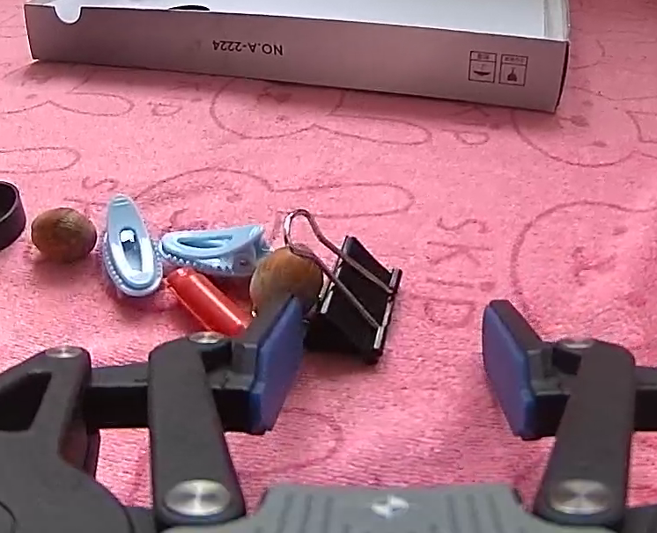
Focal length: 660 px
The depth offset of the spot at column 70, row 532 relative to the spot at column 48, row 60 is -0.294 meters.
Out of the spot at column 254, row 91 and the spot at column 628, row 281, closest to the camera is the spot at column 628, row 281.
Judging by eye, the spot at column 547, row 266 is 0.202 meters from the camera.
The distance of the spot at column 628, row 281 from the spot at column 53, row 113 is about 0.264 meters.
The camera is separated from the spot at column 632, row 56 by 0.340 meters.
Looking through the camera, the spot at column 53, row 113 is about 0.297 meters away.
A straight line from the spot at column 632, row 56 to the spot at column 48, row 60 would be 0.346 meters long.
